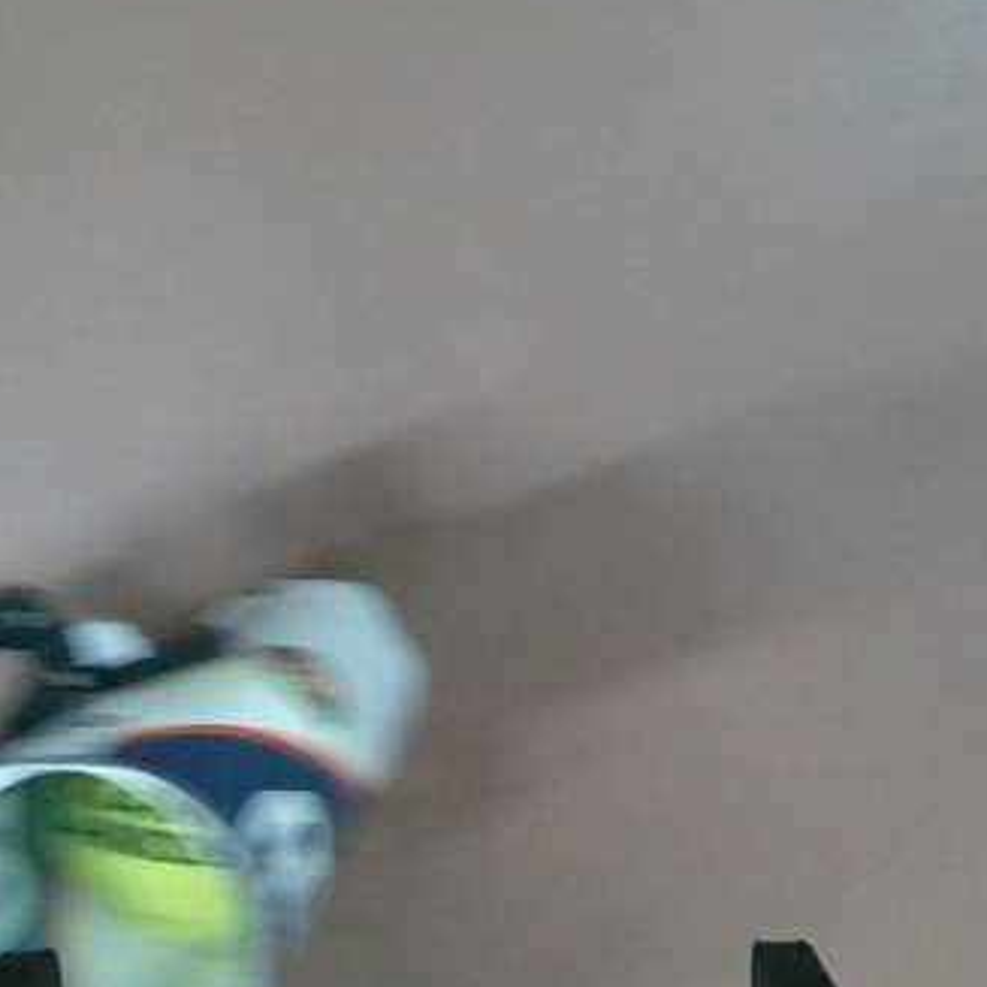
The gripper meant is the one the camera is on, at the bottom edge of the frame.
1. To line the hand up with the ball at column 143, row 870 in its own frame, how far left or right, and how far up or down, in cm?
Left by 6.4 cm, down by 2.4 cm.
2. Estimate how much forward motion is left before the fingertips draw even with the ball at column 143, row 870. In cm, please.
Approx. 9.3 cm.
